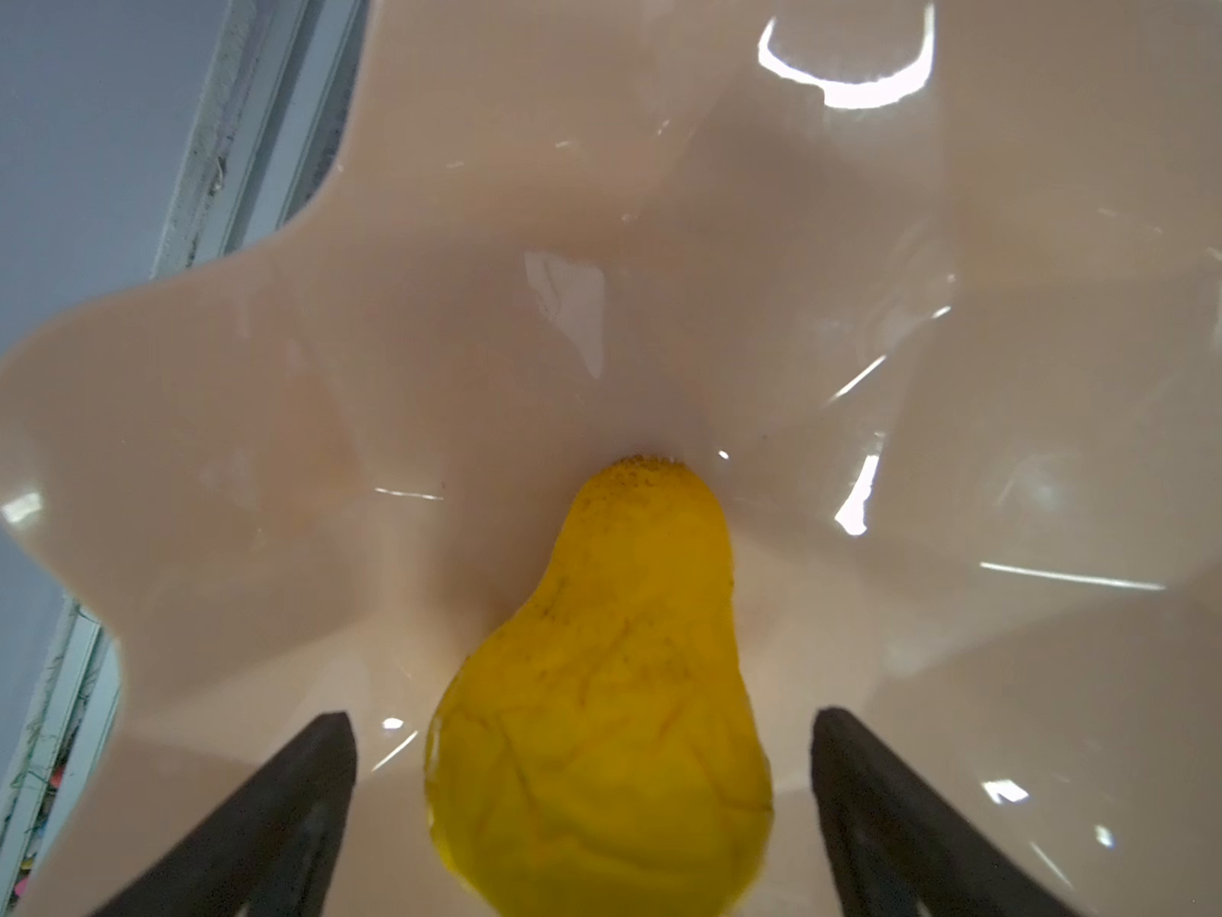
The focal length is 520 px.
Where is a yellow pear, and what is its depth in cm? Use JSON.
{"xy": [595, 759], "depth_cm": 7.4}
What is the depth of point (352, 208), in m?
0.079
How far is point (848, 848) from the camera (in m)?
0.084
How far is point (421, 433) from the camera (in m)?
0.108
